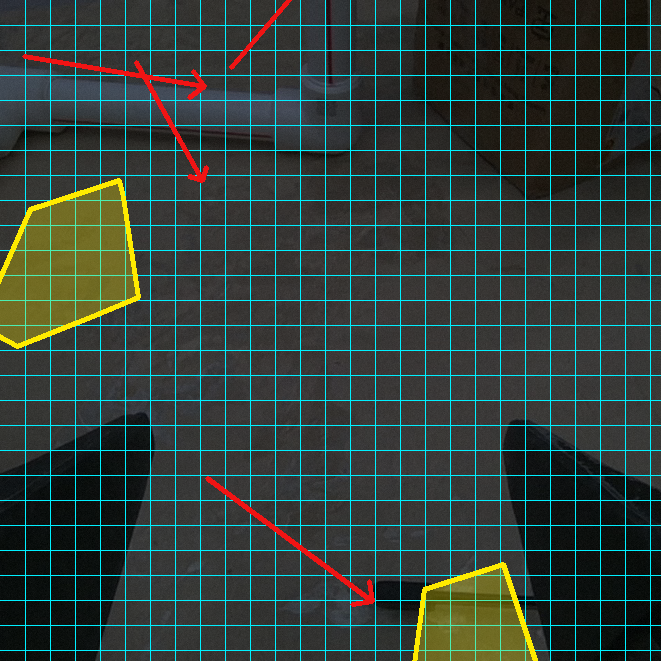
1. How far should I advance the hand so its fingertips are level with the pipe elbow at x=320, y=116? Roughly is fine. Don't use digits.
Twenty-two centimetres.
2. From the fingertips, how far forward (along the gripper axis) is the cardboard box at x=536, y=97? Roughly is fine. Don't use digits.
Twenty centimetres.
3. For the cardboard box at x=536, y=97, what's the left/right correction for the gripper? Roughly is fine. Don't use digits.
Nine centimetres to the right.
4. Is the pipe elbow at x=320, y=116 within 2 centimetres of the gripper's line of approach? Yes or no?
No.
